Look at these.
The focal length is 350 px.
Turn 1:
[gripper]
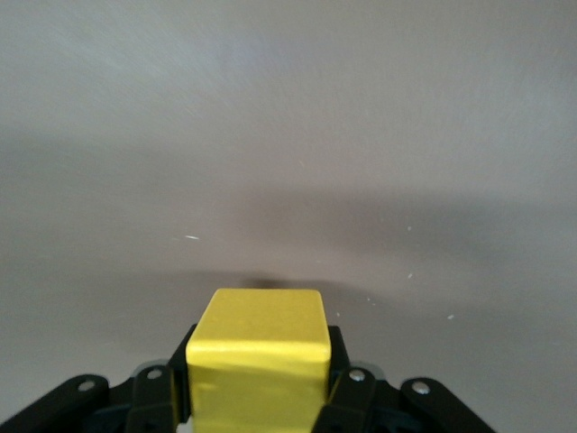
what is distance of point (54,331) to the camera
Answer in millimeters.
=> ~202 millimetres
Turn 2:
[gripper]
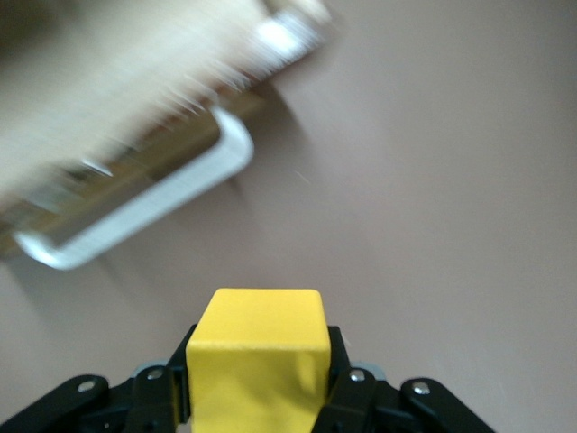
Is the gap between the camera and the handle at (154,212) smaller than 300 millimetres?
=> yes
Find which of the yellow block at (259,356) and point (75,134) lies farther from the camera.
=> point (75,134)
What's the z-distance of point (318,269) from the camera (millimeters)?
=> ~392 millimetres
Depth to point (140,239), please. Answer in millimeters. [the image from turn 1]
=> ~188 millimetres
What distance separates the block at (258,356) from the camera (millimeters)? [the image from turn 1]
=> ~120 millimetres
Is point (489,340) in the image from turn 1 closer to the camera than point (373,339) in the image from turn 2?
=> yes
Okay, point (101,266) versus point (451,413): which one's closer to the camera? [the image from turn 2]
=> point (451,413)
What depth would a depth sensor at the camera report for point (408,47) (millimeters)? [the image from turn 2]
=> ~382 millimetres
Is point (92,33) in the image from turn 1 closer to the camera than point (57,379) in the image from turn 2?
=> yes
